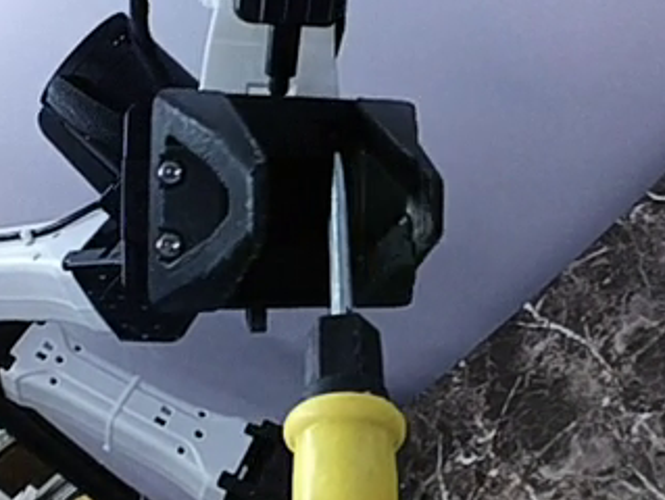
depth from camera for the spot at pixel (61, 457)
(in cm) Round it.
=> 72 centimeters
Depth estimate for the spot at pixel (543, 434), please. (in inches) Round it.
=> 21 inches
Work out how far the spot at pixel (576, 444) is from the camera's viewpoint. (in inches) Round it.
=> 19 inches
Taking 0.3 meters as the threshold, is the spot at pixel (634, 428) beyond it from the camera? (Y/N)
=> Y
